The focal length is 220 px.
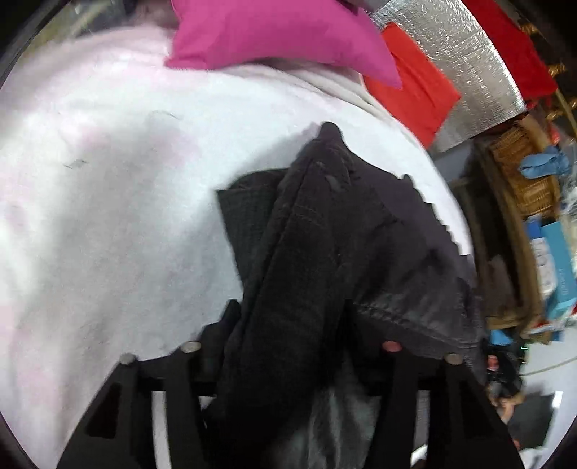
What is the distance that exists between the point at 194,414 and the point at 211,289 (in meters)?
0.070

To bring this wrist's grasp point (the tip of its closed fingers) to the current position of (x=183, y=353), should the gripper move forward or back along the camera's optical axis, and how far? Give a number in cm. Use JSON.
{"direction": "back", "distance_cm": 6.4}

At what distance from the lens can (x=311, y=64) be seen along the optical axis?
10.54 inches

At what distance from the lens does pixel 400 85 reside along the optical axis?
297 millimetres

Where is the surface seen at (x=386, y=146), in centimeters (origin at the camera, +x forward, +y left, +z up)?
(31.7, -16.5, 16.8)

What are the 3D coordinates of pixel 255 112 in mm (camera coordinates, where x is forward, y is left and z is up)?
(164, 28, 116)

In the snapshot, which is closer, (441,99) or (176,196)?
(176,196)

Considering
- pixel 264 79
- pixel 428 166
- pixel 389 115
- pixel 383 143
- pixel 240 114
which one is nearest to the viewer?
pixel 240 114

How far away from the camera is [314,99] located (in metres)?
0.230

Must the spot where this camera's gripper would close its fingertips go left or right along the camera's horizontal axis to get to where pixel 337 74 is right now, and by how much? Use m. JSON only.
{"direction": "right", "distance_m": 0.087}

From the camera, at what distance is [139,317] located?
0.084 meters

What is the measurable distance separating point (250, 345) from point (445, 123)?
3.674ft

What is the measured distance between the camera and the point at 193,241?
0.360 ft

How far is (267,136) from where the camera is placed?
16.1 cm

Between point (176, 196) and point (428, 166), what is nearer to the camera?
point (176, 196)

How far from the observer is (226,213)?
0.414 feet

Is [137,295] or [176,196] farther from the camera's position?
[176,196]

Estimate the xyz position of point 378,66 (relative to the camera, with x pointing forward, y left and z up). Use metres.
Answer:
(0.243, -0.145, 0.288)

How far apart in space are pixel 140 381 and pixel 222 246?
8.1 centimetres

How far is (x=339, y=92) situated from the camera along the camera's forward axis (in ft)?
0.966

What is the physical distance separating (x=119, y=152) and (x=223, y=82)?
0.121 metres

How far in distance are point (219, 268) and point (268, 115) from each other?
0.467 feet

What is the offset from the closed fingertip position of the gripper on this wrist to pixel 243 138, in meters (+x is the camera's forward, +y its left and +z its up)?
(0.017, 0.033, 0.115)

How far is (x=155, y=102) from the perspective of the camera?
0.117 meters

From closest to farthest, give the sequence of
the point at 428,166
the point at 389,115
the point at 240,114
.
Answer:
the point at 240,114 → the point at 389,115 → the point at 428,166

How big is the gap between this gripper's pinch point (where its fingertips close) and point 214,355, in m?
0.067
